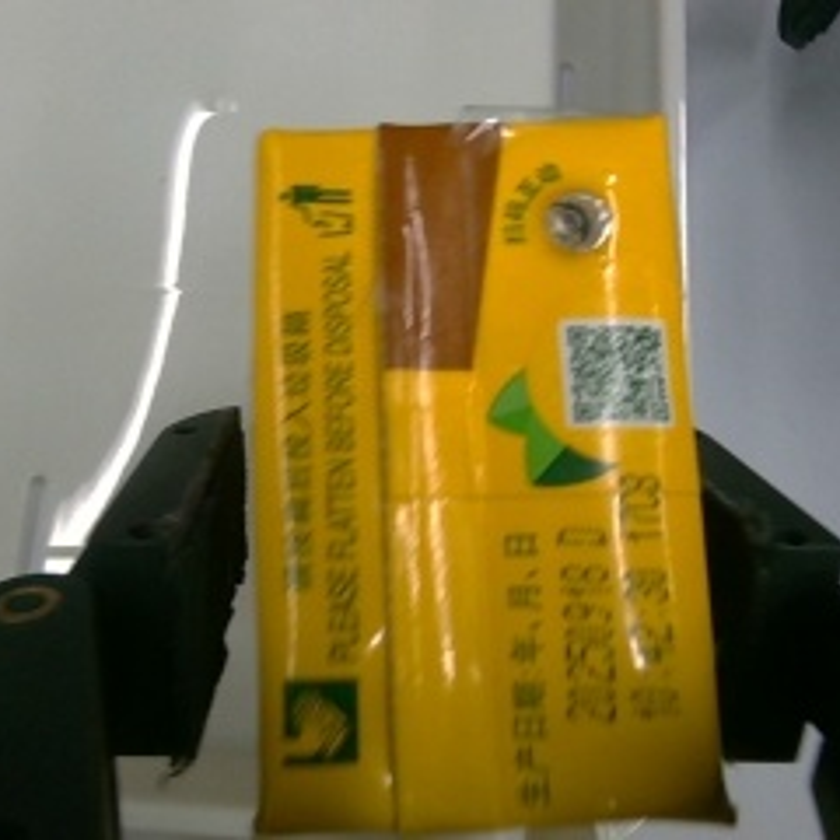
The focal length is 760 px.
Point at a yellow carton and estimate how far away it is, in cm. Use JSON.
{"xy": [491, 684], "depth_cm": 8.2}
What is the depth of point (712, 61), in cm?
19.5
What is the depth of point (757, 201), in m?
0.188
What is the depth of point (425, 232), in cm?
9.0
